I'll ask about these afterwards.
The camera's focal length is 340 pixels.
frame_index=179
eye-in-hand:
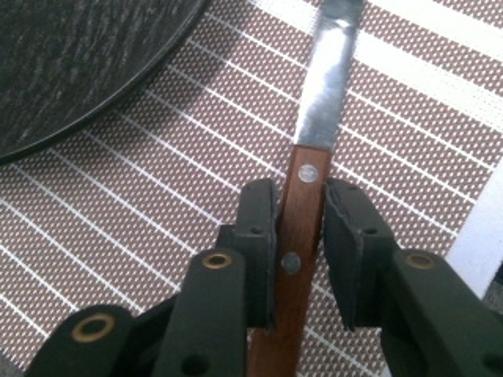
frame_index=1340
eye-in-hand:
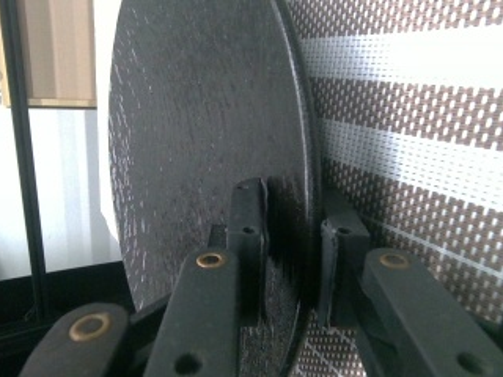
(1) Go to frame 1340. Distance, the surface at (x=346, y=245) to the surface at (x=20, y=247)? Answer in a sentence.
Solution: Measured point to point, the surface at (x=346, y=245) and the surface at (x=20, y=247) are 147.4 centimetres apart.
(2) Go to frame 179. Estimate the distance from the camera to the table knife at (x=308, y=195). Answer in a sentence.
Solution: In camera coordinates, the table knife at (x=308, y=195) has a depth of 9.4 centimetres.
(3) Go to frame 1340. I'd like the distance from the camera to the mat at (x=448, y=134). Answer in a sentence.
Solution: In camera coordinates, the mat at (x=448, y=134) has a depth of 7.2 centimetres.
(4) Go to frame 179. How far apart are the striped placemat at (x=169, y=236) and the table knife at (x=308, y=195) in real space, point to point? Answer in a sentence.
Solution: Measured in 3D, the distance from the striped placemat at (x=169, y=236) to the table knife at (x=308, y=195) is 5.3 centimetres.
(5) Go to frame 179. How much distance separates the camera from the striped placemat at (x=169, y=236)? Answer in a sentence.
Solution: The camera sees the striped placemat at (x=169, y=236) at a depth of 11.9 centimetres.
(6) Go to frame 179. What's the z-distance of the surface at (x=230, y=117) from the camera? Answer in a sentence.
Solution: The range from the camera to the surface at (x=230, y=117) is 12.4 centimetres.
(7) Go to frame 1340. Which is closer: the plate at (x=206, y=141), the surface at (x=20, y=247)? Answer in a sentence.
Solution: Between the surface at (x=20, y=247) and the plate at (x=206, y=141), the nearer to the camera turns out to be the plate at (x=206, y=141).
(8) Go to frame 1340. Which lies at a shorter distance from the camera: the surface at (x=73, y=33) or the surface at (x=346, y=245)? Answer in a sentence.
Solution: Measured from the camera, the closer of the surface at (x=73, y=33) and the surface at (x=346, y=245) is the surface at (x=346, y=245).
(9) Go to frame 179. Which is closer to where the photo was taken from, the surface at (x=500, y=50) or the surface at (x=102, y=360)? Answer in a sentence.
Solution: Between the surface at (x=500, y=50) and the surface at (x=102, y=360), the one closer to the camera is the surface at (x=102, y=360).
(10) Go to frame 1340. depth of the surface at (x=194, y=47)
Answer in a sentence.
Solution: The range from the camera to the surface at (x=194, y=47) is 13.1 centimetres.
